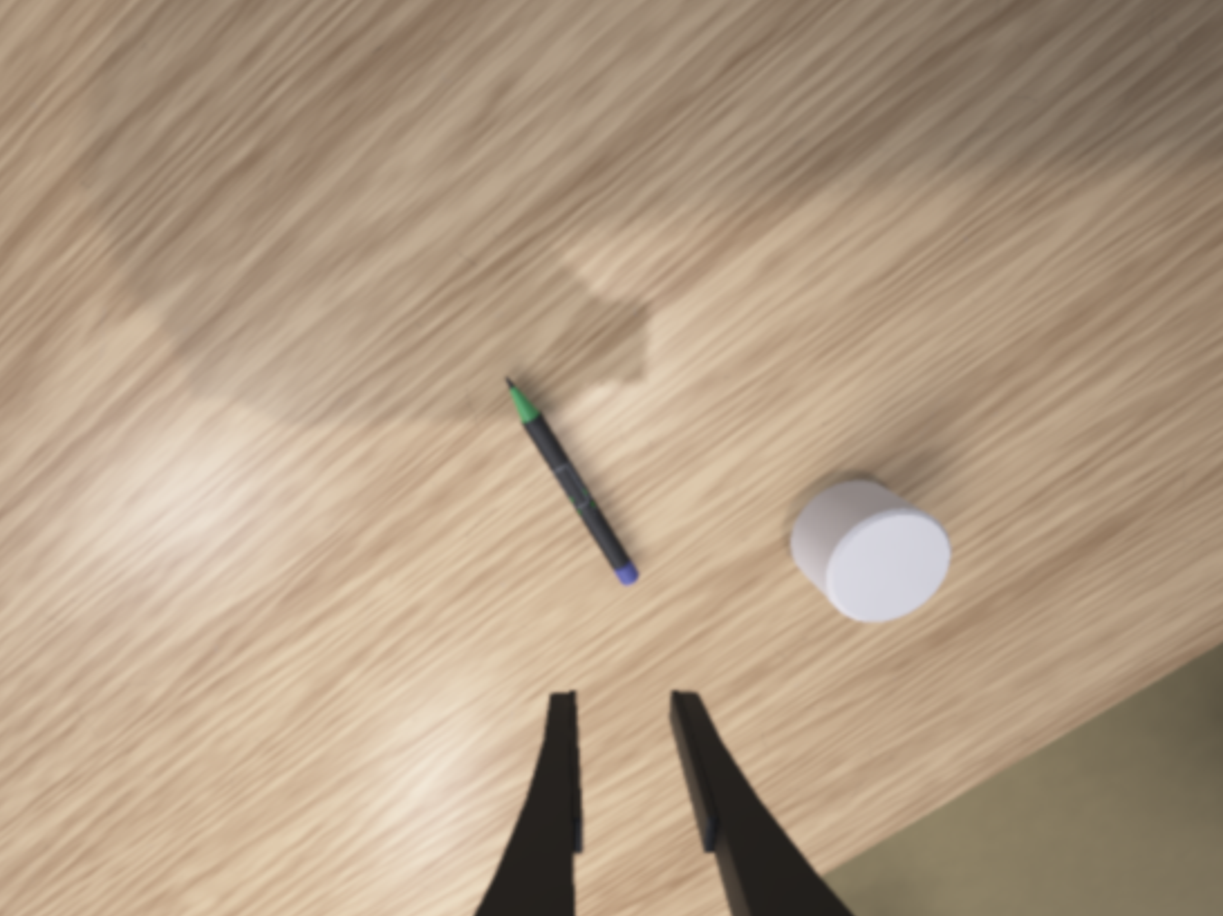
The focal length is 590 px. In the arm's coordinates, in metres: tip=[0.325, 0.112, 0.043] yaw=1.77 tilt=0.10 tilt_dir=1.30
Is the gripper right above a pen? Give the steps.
Pen: pixel (574, 487)
Spot straight below the gripper: (556, 460)
Error right in the image ≈ 0.006 m
Error up in the image ≈ -0.009 m
Image right, in the arm's axes = (cos(yaw), sin(yaw)) = (cos(1.77), sin(1.77)) = (-0.198, 0.980)
Image up, in the arm's axes = (-sin(yaw), cos(yaw)) = (-0.980, -0.198)
Move = error right × image right + error up × image up = 0.006 × (-0.198, 0.980) + (-0.009) × (-0.980, -0.198) = (0.008, 0.008) m
Target = tip + move = (0.325, 0.112) + (0.008, 0.008) = (0.333, 0.120) m
Length of the move = √(0.008² + 0.008²) = 0.011 m
Lined up (within 0.02 m)? 0.011 < 0.02, so yes
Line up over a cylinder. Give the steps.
Cylinder: pixel (870, 549)
Spot straight below the gripper: (556, 460)
Error right in the image ≈ 0.102 m
Error up in the image ≈ -0.028 m
Image right, in the arm's axes = (cos(yaw), sin(yaw)) = (cos(1.77), sin(1.77)) = (-0.198, 0.980)
Image up, in the arm's axes = (-sin(yaw), cos(yaw)) = (-0.980, -0.198)
Move = error right × image right + error up × image up = 0.102 × (-0.198, 0.980) + (-0.028) × (-0.980, -0.198) = (0.007, 0.106) m
Target = tip + move = (0.325, 0.112) + (0.007, 0.106) = (0.332, 0.218) m
Length of the move = √(0.007² + 0.106²) = 0.106 m
Lined up already (within 0.02 m)? 0.106 ≥ 0.02, so no
